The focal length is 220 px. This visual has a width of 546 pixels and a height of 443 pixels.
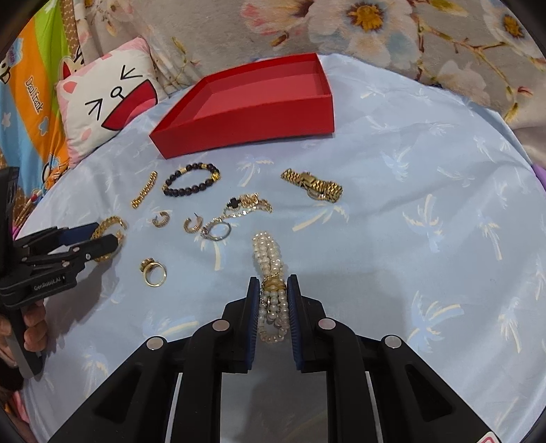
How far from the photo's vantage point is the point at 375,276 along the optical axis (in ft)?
0.430

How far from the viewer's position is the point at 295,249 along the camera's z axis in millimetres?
155

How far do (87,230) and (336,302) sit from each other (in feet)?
0.895

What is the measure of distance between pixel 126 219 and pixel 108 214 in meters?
0.050

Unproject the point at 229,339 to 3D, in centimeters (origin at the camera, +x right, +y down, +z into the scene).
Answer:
(-1.6, 4.2, 6.8)

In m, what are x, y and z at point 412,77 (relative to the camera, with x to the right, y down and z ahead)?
(0.284, -0.302, 0.301)

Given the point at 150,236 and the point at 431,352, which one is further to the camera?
the point at 150,236

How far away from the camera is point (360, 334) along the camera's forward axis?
0.110 meters

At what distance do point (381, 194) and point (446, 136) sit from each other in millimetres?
162

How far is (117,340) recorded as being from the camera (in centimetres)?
12.0

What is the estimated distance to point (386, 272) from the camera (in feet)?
0.431

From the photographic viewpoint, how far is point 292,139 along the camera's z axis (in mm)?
251

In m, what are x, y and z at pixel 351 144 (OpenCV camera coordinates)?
(0.090, -0.090, 0.228)

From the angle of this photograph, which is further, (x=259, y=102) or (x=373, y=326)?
(x=259, y=102)

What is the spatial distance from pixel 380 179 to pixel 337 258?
0.324 feet

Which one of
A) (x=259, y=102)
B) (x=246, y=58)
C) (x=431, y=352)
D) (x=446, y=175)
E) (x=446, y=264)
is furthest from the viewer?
(x=246, y=58)

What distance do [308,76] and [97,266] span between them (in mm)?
466

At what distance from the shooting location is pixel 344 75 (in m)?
0.316

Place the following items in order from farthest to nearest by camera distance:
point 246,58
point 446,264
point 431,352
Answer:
point 246,58, point 446,264, point 431,352

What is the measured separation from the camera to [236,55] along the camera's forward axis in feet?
1.398

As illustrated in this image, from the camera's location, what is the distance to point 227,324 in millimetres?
72

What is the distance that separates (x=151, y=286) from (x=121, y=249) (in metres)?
0.072

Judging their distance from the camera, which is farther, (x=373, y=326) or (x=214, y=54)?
(x=214, y=54)
